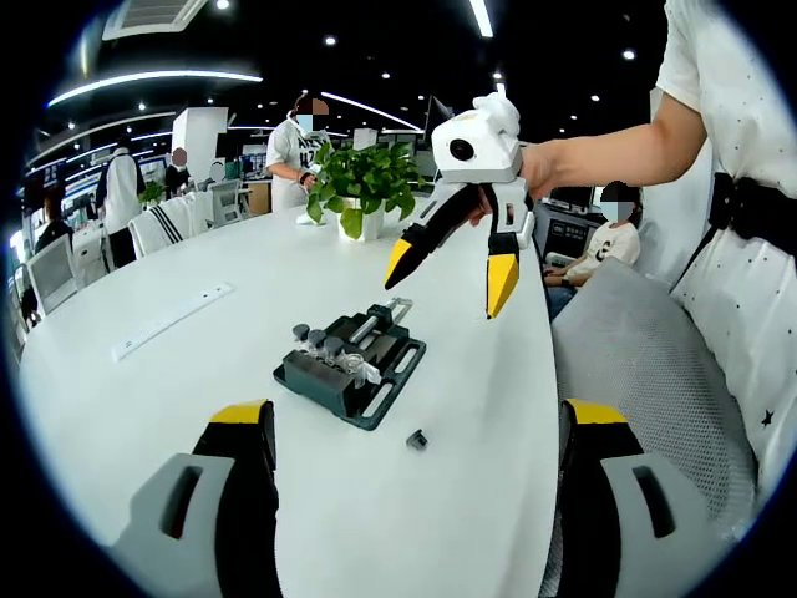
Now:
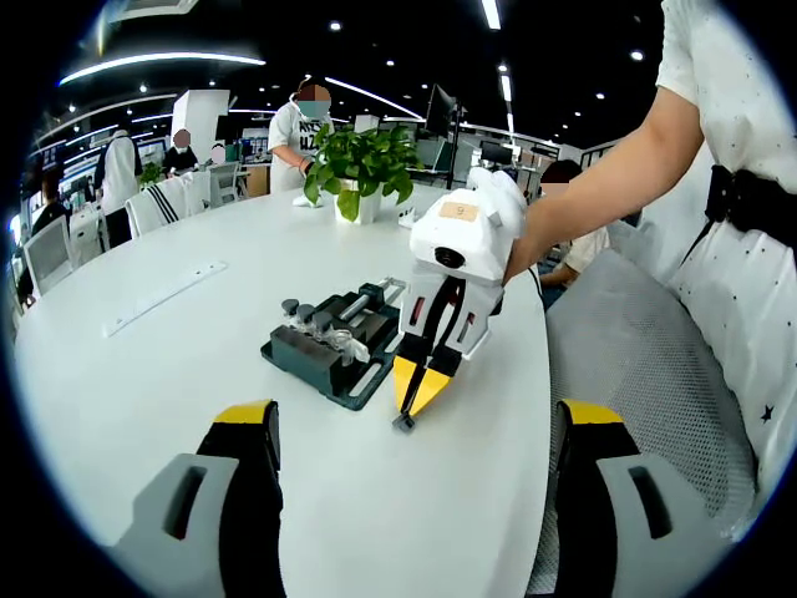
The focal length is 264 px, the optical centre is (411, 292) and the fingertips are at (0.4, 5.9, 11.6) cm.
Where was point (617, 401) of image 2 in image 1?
[621, 409]
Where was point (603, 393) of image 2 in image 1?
[608, 400]
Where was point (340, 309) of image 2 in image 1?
[350, 331]
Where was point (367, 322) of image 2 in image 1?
[377, 343]
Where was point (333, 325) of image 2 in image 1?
[344, 350]
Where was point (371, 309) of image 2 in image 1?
[380, 330]
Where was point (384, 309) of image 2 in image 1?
[392, 329]
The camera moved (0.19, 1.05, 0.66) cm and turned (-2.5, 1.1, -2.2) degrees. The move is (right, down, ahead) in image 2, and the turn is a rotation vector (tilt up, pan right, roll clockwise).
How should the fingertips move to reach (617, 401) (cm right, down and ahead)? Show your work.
Same point in image 1: (621, 409)
Lens distortion: too large to triangulate
Estimated depth ≈ 20.3 cm
Right of the camera ≈ 22.4 cm
Down from the camera ≈ 11.9 cm
Offset = (right, down, depth) - fingertips = (22.4, 11.9, 20.3) - (0.4, 5.9, 11.6) = (22.0, 6.0, 8.7) cm
Between the fingers? no
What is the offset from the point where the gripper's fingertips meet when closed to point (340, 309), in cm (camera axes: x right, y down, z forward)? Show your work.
Same point in image 1: (350, 331)
Lens distortion: small
Without the rotation = (350, 331) rotated by (2.5, -1.1, 2.2) degrees = (344, 317)
Parallax in y = 317 - 309 = 8 px, too small to triangulate
Estimated depth ≈ 31.4 cm
Right of the camera ≈ -8.7 cm
Down from the camera ≈ 2.1 cm
Offset = (right, down, depth) - fingertips = (-8.7, 2.1, 31.4) - (0.4, 5.9, 11.6) = (-9.1, -3.8, 19.8) cm
Between the fingers? no
